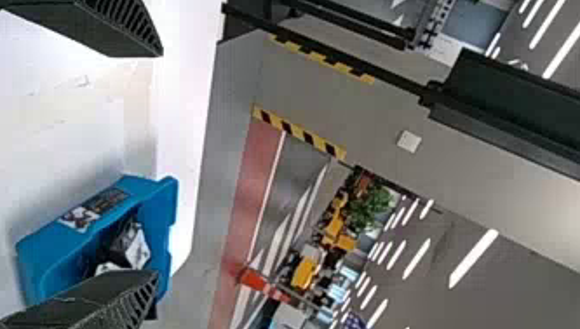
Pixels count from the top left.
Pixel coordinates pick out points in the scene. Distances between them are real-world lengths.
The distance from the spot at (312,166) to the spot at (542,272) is 3.7 m.
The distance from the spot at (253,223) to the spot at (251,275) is 0.9 m.
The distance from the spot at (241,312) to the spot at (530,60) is 6.8 m.
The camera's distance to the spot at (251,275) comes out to 5.1 m.
